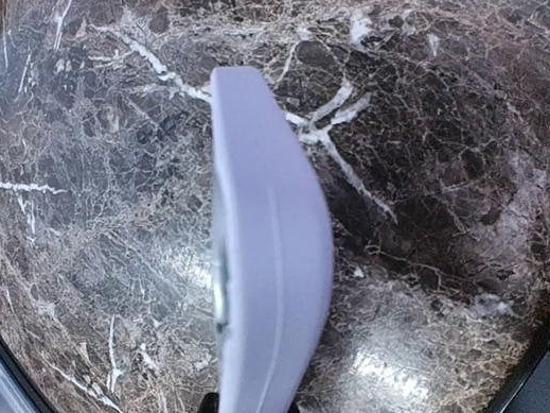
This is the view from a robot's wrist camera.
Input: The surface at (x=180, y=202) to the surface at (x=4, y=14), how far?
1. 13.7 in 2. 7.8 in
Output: 1. 13.7 in
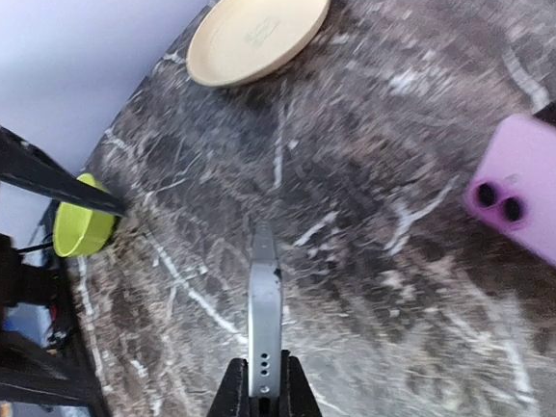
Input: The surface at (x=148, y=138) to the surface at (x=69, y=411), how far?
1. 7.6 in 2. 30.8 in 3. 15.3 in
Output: 3. 15.3 in
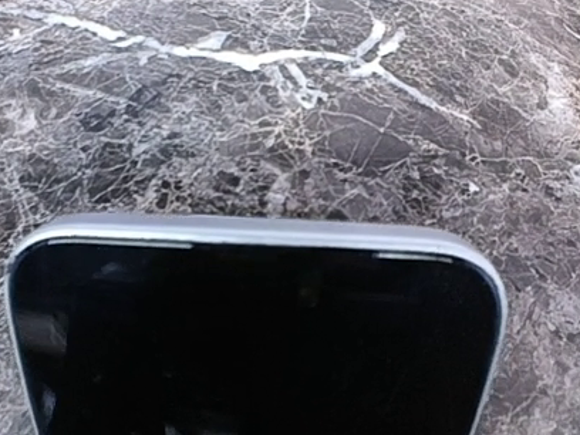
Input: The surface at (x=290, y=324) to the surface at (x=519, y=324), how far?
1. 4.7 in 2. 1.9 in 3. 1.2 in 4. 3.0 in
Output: 1. 4.7 in
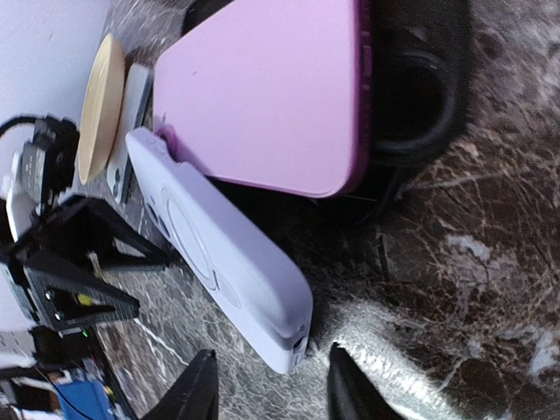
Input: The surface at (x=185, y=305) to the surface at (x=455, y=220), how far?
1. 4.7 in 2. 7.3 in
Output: 2. 7.3 in
